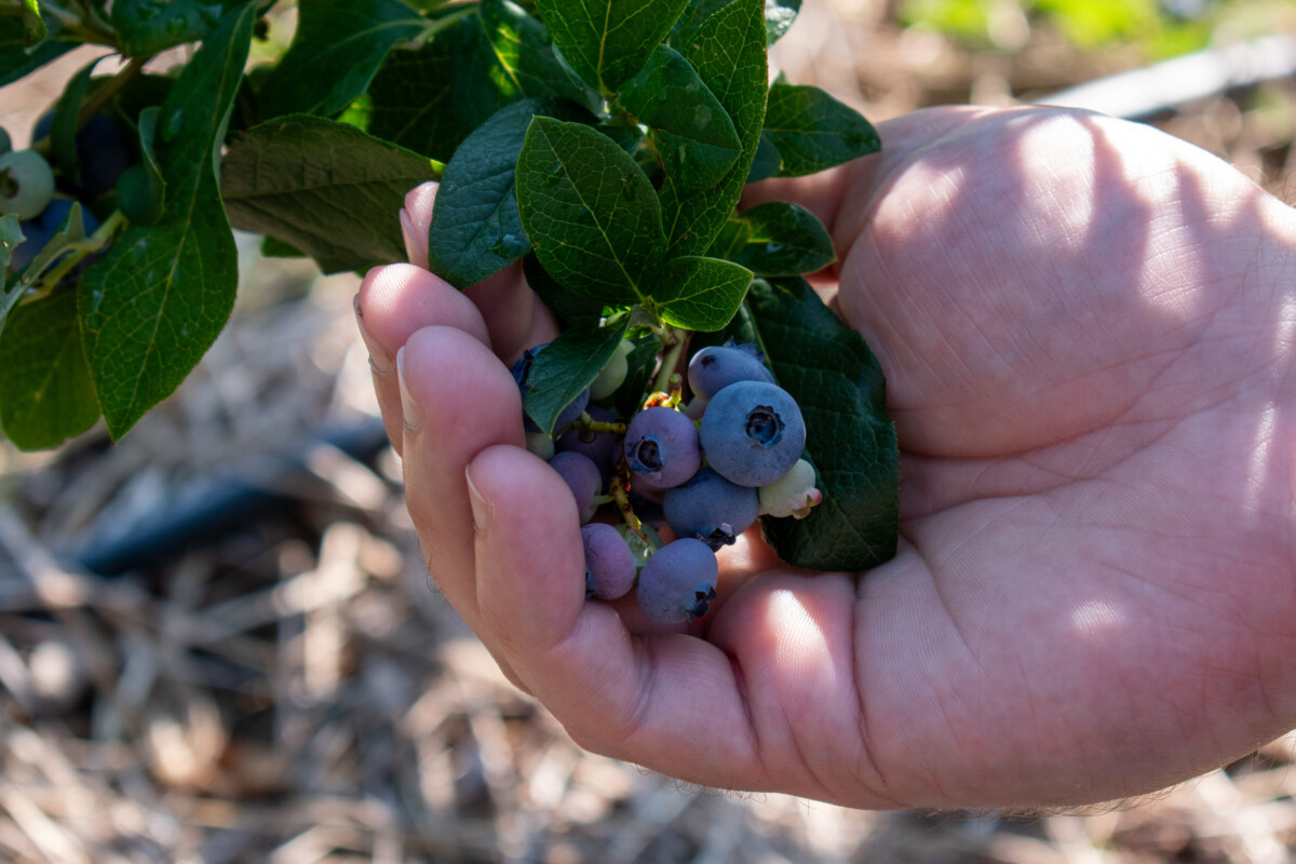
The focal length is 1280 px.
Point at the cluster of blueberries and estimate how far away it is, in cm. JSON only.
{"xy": [682, 475], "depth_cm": 18.1}
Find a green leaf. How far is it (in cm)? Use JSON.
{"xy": [832, 429], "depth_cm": 20.4}
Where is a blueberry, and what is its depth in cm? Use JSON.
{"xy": [752, 433], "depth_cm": 17.8}
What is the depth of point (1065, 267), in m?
0.218
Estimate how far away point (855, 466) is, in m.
0.203
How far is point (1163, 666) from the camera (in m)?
0.195
